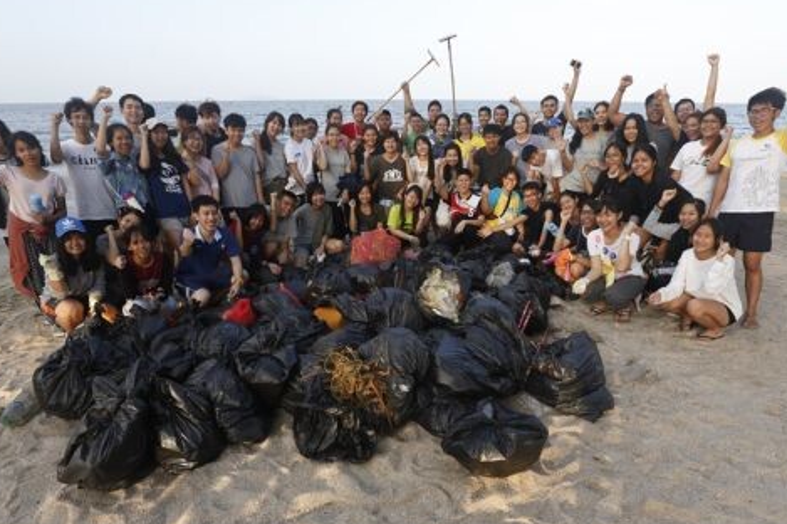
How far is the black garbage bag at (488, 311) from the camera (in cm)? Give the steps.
Edges: (462, 311), (515, 315)
True size ≈ 37.1 cm
Apparent size = √((515 − 462)² + (315 − 311)²) = 53 px
Focal length ≈ 540 px
Depth = focal length × true size ÷ apparent size = 540 × 37.1 ÷ 53 = 378.0 cm
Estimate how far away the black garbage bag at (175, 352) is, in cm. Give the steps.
Edges: (178, 325), (178, 380)
True size ≈ 35.9 cm
Apparent size = 380 − 325 = 55 px
Depth = focal length × true size ÷ apparent size = 540 × 35.9 ÷ 55 = 352.5 cm
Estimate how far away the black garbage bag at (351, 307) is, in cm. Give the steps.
Edges: (334, 305), (365, 305)
True size ≈ 22.9 cm
Apparent size = 365 − 334 = 31 px
Depth = focal length × true size ÷ apparent size = 540 × 22.9 ÷ 31 = 398.9 cm
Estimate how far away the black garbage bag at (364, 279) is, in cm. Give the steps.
Edges: (348, 274), (381, 274)
True size ≈ 29.2 cm
Apparent size = 381 − 348 = 33 px
Depth = focal length × true size ÷ apparent size = 540 × 29.2 ÷ 33 = 477.8 cm
